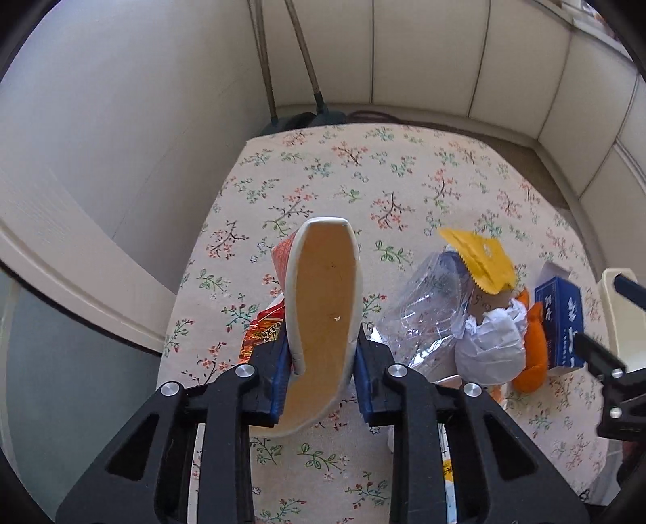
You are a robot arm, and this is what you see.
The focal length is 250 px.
point <224, 321> to the crushed noodle cup at <323, 306> dist (millimeters): 176
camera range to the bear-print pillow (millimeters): no bear-print pillow visible
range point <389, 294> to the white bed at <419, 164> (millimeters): white bed not visible
